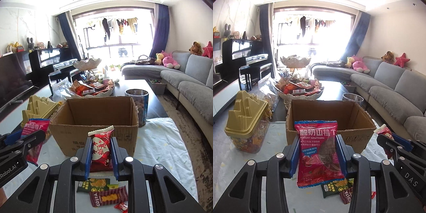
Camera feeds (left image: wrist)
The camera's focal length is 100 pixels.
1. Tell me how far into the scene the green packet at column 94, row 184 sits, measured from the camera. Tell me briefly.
208 millimeters from the camera.
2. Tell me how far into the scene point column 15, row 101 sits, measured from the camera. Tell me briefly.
1058 millimeters from the camera.
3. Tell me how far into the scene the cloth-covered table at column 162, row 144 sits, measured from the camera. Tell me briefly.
310 millimeters from the camera.
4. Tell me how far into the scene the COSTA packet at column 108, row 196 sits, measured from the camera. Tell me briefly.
169 millimeters from the camera.
